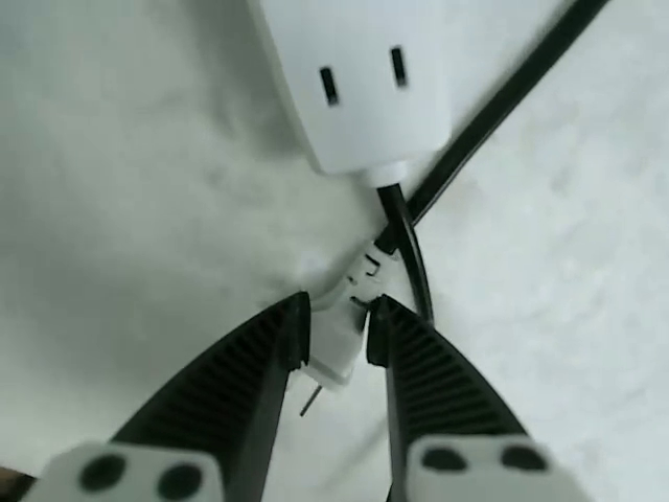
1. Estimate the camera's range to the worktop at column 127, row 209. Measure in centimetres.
9.8 cm
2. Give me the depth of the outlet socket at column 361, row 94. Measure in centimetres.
8.5 cm
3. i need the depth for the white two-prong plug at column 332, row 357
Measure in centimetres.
12.6 cm
